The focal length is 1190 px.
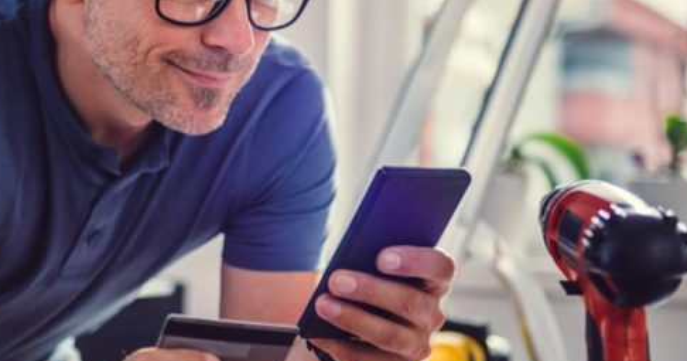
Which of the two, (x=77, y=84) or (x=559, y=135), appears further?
(x=559, y=135)

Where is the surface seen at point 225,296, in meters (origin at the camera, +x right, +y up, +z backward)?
(-0.15, -0.15, -1.52)

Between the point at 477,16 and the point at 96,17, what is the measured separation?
67.4 inches

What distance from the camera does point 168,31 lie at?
3.88ft

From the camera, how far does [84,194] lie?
131 centimetres

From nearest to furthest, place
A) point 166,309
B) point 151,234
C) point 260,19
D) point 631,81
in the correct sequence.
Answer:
point 260,19, point 151,234, point 166,309, point 631,81

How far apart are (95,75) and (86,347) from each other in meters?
0.98

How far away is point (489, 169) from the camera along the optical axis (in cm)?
133

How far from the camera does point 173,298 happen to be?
2309 millimetres

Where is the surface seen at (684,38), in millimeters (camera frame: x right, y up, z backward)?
(749, 311, -2665)

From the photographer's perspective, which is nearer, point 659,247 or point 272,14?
point 659,247

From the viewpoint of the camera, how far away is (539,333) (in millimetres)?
1590

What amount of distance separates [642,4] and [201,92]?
173 centimetres

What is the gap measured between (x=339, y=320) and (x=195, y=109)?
320 millimetres

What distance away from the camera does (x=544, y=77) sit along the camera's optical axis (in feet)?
9.19

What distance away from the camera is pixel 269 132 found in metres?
1.43

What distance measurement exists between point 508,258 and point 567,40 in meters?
1.20

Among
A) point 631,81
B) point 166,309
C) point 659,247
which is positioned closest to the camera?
point 659,247

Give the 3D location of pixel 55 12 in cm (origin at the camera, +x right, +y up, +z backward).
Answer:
(-33, 19, -134)

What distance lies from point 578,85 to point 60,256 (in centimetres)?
171

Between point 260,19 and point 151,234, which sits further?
point 151,234

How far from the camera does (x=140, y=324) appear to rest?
2224 millimetres

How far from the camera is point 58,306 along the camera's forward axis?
4.69 feet
